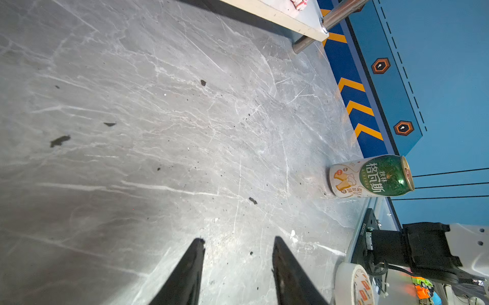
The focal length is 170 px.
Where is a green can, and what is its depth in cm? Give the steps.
Location: (370, 176)
Edge pixels: (369, 158), (372, 196)
Apparent size = sqrt((372 - 369)^2 + (196 - 158)^2) = 38 px
Real size ≈ 6.2 cm
Distance from the camera = focal length * real size / apparent size = 170 * 6.2 / 38 = 27.7 cm
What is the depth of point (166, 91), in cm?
16.4
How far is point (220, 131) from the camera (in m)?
0.196
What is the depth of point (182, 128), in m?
0.167
